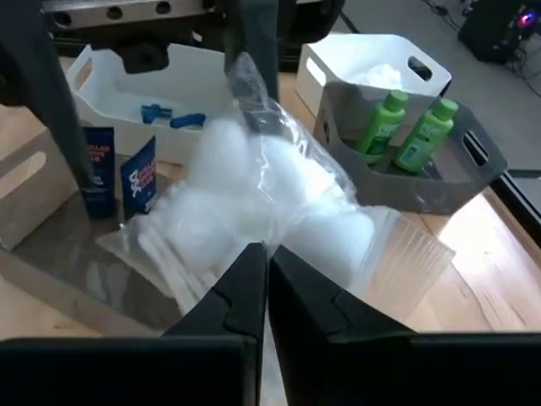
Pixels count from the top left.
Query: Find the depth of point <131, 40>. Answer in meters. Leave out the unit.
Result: 0.16
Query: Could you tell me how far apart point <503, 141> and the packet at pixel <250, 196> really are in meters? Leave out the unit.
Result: 2.68
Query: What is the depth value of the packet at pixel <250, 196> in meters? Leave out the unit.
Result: 0.13
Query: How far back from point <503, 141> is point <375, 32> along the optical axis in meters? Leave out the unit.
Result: 0.82
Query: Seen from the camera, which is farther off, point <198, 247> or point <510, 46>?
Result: point <510, 46>
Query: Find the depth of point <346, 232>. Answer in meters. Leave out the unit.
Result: 0.12
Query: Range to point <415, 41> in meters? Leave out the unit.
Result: 3.23
